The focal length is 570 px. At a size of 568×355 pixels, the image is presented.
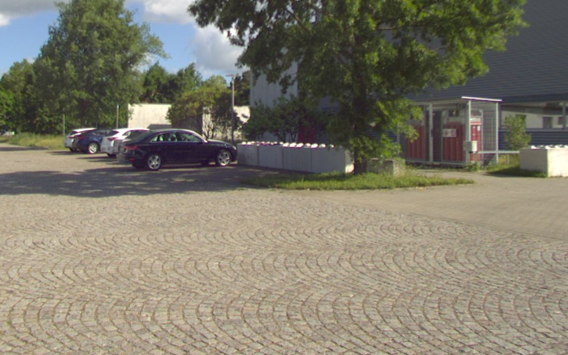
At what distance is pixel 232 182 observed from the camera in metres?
15.3

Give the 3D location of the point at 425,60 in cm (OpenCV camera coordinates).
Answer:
(326, -271, 1421)

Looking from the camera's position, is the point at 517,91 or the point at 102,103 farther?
the point at 102,103

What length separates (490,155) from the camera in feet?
66.7

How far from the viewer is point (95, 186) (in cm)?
1419

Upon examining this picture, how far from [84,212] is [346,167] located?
9.93 meters

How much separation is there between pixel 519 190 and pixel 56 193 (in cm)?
1004

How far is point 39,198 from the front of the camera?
451 inches

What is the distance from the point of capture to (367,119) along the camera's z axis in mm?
14960

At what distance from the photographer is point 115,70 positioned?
122 ft

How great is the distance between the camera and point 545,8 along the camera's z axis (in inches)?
967

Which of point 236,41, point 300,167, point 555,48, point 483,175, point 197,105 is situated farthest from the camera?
point 197,105

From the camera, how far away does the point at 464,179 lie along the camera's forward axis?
1534 centimetres

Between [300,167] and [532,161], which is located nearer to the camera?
[532,161]

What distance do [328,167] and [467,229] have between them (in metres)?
9.87

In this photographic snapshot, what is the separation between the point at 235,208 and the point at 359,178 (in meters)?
5.36

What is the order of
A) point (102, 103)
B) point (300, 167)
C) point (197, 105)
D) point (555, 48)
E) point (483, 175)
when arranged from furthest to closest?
point (102, 103), point (197, 105), point (555, 48), point (300, 167), point (483, 175)

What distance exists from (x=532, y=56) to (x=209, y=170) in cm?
1425

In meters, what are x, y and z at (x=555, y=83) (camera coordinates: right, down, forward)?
(10.34, -3.65, 24.56)

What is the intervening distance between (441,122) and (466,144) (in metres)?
1.30

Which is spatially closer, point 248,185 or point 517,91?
point 248,185

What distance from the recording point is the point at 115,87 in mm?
39453

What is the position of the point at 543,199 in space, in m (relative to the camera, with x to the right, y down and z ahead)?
(4.75, 0.35, 12.02)
